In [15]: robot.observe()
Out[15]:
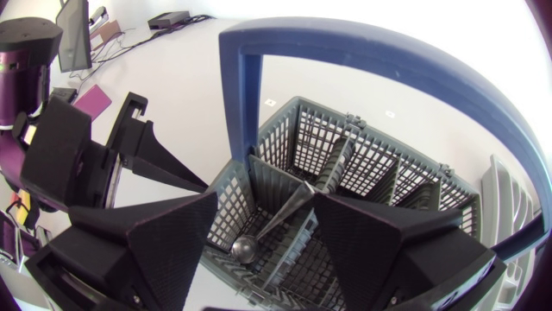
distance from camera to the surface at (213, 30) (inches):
24.0
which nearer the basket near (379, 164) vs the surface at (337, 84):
basket near (379, 164)
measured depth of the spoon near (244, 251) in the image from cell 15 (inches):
6.4
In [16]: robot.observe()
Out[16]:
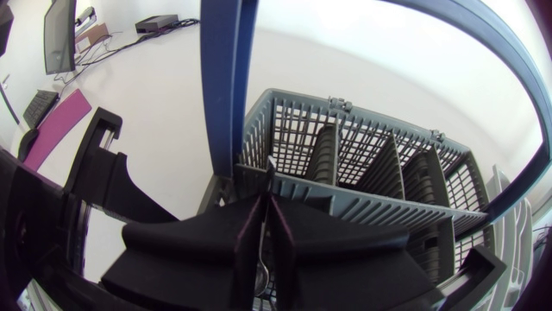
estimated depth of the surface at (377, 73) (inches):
17.2
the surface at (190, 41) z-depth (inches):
20.9
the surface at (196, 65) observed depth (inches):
16.3
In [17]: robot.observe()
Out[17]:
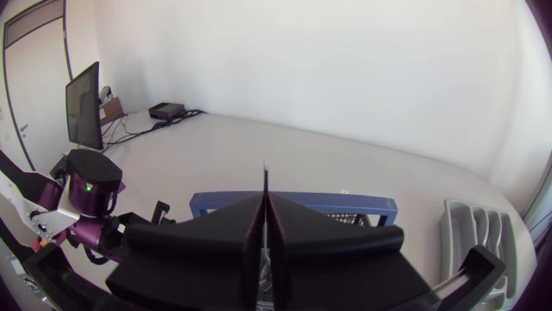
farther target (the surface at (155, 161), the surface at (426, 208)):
surface at (155, 161)
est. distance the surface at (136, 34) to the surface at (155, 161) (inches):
42.9
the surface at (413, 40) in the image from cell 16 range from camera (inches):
14.5
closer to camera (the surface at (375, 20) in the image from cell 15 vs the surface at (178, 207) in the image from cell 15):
surface at (178, 207) in the image from cell 15
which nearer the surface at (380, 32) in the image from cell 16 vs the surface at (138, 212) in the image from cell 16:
surface at (138, 212) in the image from cell 16
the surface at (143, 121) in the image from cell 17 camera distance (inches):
39.2
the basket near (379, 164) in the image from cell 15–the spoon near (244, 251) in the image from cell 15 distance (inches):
6.0
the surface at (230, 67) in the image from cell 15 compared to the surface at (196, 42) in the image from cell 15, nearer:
surface at (230, 67) in the image from cell 15
